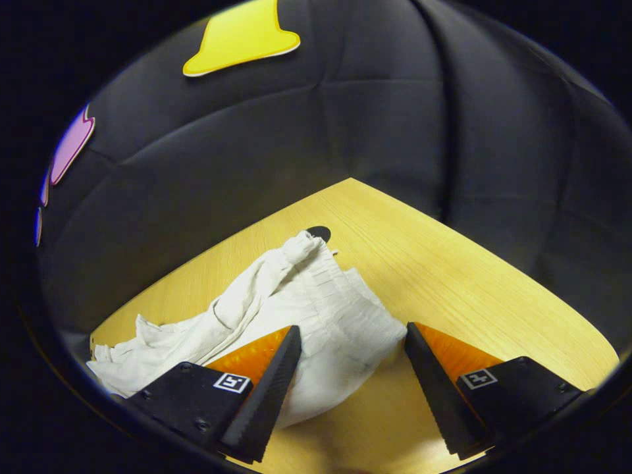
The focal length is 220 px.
Give me the depth of the booth wall at (257,158).
Its depth is about 30.0 cm.
In this picture, how far from the camera is the surface at (397,334)?
Close to 12.3 cm.
depth from camera for the surface at (438,263)
I'd estimate 17.1 cm.
Measure how much further back the surface at (182,302) is relative to the surface at (423,348).
Estimated 16.5 cm.
Less than 10 cm between the lens and the surface at (255,149)?
Nope.
Is the surface at (395,307) or is the surface at (261,120) the farther one from the camera?
The surface at (261,120), by depth.
